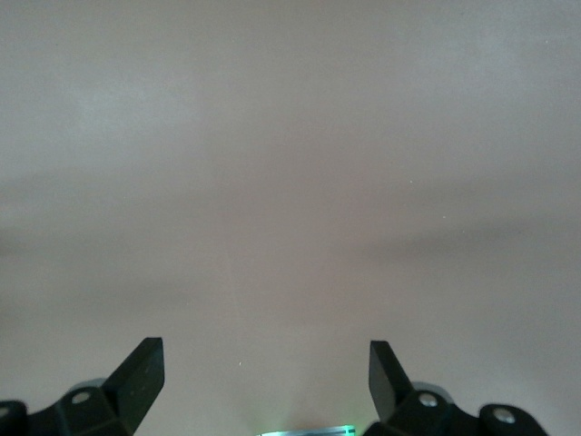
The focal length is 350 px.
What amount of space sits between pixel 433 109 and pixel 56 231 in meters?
0.614

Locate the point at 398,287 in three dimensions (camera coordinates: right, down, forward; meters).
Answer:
(0.172, 0.111, 0.574)

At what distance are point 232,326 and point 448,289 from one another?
0.363 m

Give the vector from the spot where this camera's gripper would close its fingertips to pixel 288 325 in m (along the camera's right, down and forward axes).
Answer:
(0.003, 0.119, 0.428)

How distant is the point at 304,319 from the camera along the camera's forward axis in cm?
58.9

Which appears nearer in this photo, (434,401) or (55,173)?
(434,401)

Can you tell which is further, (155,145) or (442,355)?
(442,355)

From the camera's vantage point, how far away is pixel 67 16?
1.603ft

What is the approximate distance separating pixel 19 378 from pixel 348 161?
2.250 feet

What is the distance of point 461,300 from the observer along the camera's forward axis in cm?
57.8

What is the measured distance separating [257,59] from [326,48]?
9.9cm

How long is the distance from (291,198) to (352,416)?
1.359ft

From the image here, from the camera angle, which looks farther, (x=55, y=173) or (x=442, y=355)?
(x=442, y=355)

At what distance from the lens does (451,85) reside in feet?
1.655

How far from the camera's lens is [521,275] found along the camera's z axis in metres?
0.567

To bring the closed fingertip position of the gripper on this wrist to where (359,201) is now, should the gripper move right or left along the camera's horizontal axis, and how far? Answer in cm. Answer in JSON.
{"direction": "right", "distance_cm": 11.4}

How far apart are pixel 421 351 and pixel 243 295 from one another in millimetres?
320

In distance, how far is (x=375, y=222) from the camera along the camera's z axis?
1.806 ft

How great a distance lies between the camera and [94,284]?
1.901 ft

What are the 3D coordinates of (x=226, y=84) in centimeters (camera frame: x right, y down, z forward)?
(-9.6, -19.6, 50.7)

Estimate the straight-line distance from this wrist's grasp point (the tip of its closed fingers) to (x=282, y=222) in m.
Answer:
0.392

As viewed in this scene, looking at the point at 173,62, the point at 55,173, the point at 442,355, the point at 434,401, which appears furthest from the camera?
the point at 442,355

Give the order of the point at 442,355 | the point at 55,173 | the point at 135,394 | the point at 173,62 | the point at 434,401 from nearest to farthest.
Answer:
the point at 434,401 < the point at 135,394 < the point at 173,62 < the point at 55,173 < the point at 442,355

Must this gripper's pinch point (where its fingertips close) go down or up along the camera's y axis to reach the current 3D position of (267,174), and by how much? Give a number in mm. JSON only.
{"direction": "up", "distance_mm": 128}

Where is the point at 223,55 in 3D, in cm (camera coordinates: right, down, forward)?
(-9.9, -23.3, 49.8)

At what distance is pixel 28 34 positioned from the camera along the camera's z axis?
49.4 cm

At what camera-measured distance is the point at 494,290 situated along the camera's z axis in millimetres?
573
